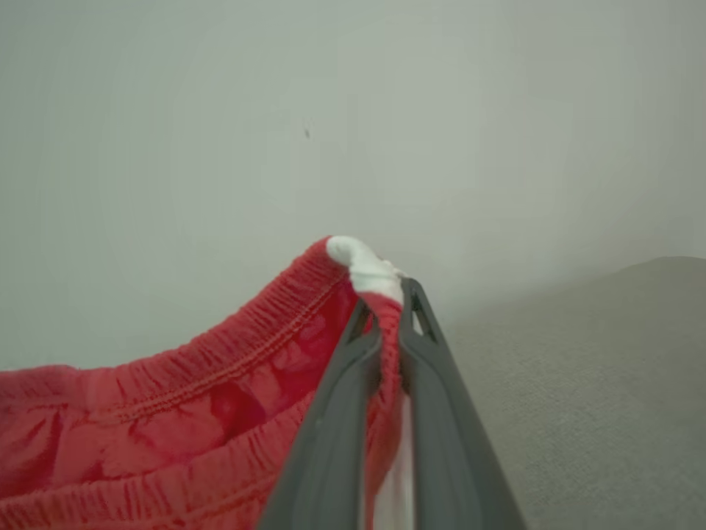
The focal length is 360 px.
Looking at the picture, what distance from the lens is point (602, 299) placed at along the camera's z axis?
1.551ft

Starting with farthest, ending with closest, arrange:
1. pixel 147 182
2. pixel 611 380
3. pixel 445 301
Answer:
pixel 445 301
pixel 147 182
pixel 611 380

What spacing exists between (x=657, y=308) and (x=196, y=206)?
60.3 cm

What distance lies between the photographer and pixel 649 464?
25.5 cm

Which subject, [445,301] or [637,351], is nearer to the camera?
[637,351]

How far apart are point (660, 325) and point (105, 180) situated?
666mm

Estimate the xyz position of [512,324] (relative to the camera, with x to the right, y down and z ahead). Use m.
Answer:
(0.201, 0.075, 0.443)

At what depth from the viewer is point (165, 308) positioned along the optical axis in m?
0.478

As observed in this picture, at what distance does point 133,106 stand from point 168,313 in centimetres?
24.8

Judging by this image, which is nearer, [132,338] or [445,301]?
[132,338]

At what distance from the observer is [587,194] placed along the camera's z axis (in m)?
0.615

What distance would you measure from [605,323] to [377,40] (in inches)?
17.67

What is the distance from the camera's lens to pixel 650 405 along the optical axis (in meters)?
0.301

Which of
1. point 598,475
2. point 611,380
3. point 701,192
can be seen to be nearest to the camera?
point 598,475

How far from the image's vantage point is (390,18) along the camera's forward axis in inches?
16.59

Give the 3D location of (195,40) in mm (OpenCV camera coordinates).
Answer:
(-165, -237, 379)

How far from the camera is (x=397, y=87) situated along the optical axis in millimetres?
454

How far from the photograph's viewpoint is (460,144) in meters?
0.508

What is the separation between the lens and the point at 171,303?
478mm

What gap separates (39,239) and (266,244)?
0.794 feet

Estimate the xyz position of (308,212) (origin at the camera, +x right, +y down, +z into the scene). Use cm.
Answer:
(-5.9, -7.1, 48.3)

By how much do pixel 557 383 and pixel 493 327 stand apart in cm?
11.1

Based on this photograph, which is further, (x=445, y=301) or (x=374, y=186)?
(x=445, y=301)
